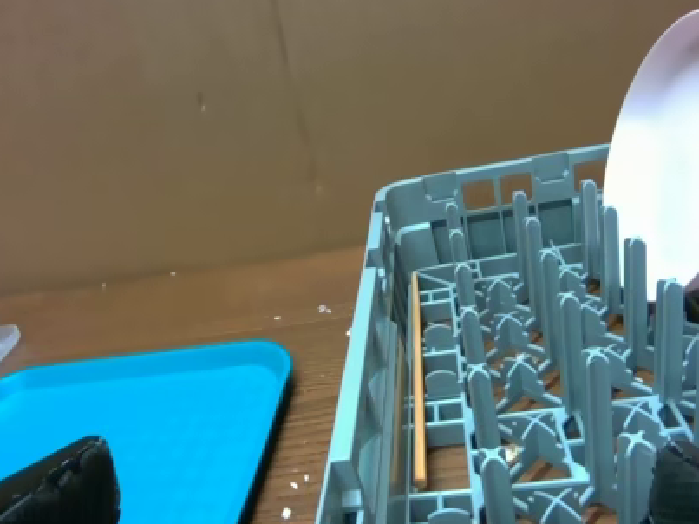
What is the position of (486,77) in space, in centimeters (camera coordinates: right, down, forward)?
(13.6, -18.2, 54.8)

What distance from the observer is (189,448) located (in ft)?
1.297

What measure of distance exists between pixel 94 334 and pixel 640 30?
62.2cm

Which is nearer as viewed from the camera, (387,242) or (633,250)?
(633,250)

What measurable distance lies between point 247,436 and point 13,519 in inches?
13.12

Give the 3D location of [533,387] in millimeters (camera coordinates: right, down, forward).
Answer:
(112, 76, 335)

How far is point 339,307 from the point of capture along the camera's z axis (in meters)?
0.530

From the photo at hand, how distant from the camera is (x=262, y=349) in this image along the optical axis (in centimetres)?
46.9

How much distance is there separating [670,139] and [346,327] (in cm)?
29.3

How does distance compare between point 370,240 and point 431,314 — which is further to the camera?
point 431,314

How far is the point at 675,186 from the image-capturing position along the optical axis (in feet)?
1.214

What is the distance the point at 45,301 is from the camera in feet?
2.385

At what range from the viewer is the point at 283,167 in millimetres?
624

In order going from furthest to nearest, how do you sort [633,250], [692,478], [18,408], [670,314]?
[18,408]
[633,250]
[670,314]
[692,478]

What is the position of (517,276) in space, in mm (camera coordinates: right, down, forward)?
(143, 13, 468)

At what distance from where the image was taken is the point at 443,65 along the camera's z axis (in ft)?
1.800

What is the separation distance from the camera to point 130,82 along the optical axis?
0.604 meters

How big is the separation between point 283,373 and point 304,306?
0.419 ft

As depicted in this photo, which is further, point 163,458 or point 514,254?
point 514,254

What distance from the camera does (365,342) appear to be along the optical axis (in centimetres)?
27.4

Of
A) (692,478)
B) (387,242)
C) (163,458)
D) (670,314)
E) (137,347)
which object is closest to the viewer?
(692,478)

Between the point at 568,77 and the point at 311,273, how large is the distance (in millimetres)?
329

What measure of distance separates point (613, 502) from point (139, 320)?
0.495 m
